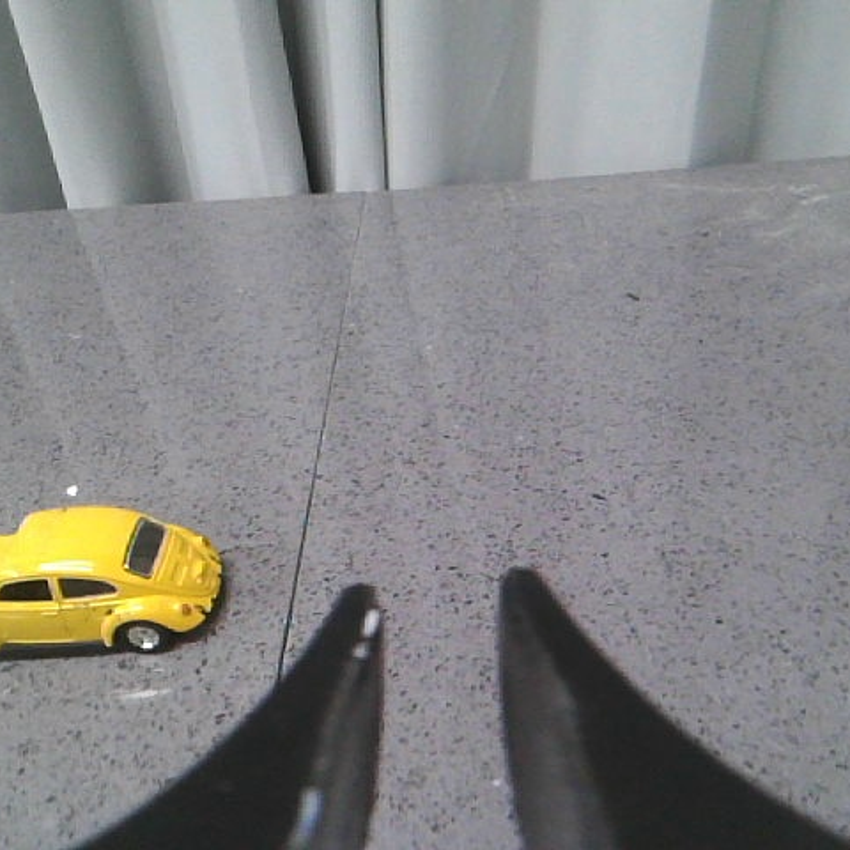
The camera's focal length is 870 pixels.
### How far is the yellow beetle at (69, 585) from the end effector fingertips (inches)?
8.9 inches

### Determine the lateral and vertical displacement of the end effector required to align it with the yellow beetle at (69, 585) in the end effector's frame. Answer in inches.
5.0 inches to the left, then 3.6 inches down

